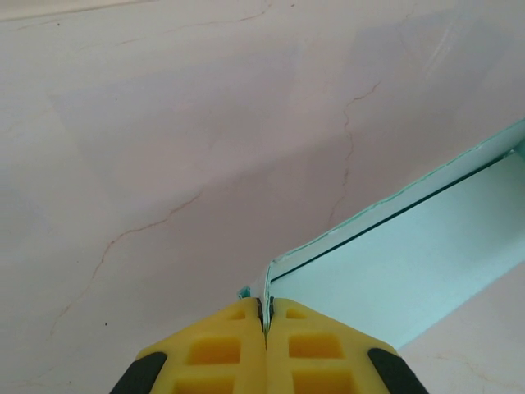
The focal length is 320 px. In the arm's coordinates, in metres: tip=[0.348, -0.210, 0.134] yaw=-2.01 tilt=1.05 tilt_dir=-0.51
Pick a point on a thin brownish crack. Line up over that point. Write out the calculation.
Thin brownish crack: pixel (181, 207)
Going straight down, the gripper lands at: (247, 366)
Gap right in the image ≈ -0.051 m
Gap up in the image ≈ 0.105 m
Image right, in the arm's axes = (cos(yaw), sin(yaw)) = (cos(-2.01), sin(-2.01)) = (-0.425, -0.905)
Image up, in the arm's axes = (-sin(yaw), cos(yaw)) = (0.905, -0.425)
Move = gap right · image right + gap up · image up = -0.051 · (-0.425, -0.905) + 0.105 · (0.905, -0.425) = (0.117, 0.002) m
Goal = tip + move = (0.348, -0.210) + (0.117, 0.002) = (0.465, -0.208) m
Distance to move = √(0.117² + 0.002²) = 0.117 m
Already lined up (within 0.02 m)? 0.117 ≥ 0.02, so no
